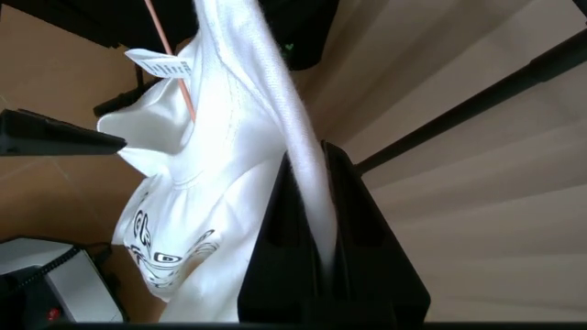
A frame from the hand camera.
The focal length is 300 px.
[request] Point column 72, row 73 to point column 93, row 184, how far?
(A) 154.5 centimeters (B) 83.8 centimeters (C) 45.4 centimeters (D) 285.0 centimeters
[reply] C
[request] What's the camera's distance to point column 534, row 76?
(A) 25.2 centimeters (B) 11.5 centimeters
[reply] A
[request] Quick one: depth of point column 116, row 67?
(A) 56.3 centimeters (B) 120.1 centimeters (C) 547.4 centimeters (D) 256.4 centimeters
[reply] B
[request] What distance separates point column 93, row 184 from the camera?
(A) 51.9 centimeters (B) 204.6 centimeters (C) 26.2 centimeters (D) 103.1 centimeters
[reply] D
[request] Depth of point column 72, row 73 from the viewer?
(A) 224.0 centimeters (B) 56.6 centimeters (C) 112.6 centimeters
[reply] C
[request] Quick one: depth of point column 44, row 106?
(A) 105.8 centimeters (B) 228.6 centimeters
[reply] A
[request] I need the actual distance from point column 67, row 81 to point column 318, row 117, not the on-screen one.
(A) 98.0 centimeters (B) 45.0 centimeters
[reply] A
